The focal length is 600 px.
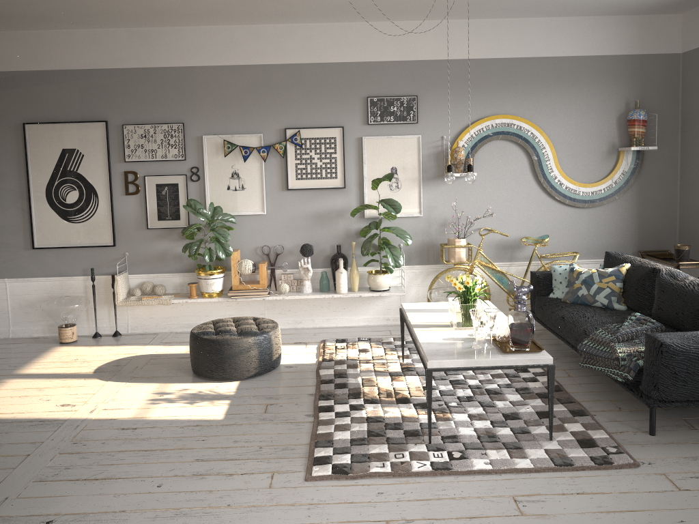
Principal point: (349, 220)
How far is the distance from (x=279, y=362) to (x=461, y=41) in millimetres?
3485

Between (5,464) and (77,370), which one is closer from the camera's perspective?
(5,464)

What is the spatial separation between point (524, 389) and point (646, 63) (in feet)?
12.0

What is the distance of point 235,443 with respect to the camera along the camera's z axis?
356cm

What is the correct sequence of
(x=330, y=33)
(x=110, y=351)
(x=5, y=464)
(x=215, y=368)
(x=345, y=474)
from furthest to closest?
(x=330, y=33) > (x=110, y=351) > (x=215, y=368) > (x=5, y=464) > (x=345, y=474)

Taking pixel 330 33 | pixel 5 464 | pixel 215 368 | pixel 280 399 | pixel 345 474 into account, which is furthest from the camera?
pixel 330 33

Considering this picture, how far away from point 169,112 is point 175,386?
2.72 metres

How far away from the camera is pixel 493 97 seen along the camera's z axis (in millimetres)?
5953

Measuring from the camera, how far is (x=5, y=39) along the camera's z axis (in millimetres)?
5810

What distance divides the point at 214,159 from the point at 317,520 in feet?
12.8

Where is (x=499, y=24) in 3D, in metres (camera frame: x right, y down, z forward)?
(1.46, -1.92, 5.89)

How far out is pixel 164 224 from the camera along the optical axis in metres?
5.98

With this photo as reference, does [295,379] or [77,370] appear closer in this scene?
[295,379]

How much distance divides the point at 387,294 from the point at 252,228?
149cm

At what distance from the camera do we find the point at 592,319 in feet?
15.0

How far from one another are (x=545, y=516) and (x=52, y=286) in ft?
16.8

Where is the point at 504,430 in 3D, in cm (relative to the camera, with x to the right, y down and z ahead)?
(93, 125, 360)

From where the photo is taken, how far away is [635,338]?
3937mm

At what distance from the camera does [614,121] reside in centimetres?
600

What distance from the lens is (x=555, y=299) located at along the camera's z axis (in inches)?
207

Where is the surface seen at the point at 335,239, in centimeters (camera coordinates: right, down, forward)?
(-14, 19, 605)

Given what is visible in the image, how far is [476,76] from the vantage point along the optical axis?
5.93 metres

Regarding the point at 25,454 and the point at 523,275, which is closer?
the point at 25,454
